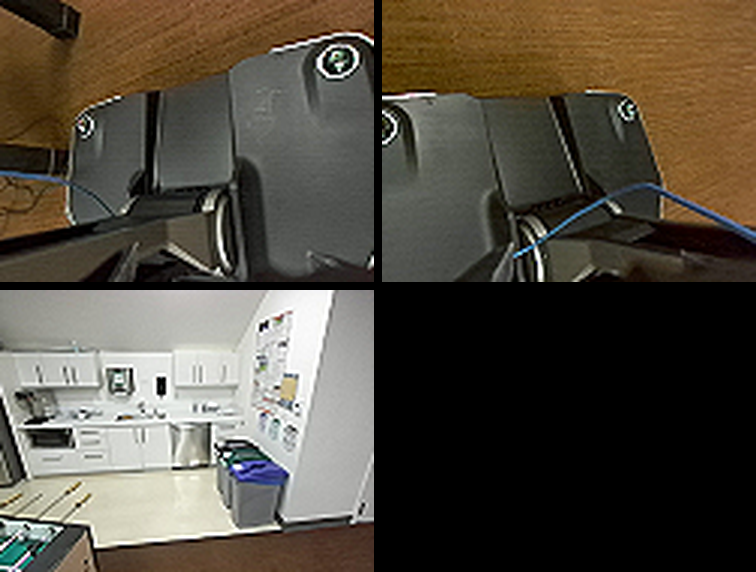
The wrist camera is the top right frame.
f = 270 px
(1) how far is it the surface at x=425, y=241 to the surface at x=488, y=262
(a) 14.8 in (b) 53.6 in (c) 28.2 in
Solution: a
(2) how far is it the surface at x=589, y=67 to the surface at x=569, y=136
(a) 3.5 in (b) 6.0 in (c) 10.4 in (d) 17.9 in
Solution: d
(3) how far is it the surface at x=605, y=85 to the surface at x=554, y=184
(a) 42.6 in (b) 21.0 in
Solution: b
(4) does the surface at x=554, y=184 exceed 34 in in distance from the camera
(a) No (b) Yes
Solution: a
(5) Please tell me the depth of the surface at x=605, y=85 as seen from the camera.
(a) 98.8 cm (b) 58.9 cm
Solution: a
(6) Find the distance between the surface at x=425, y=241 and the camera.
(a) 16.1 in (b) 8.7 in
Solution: a
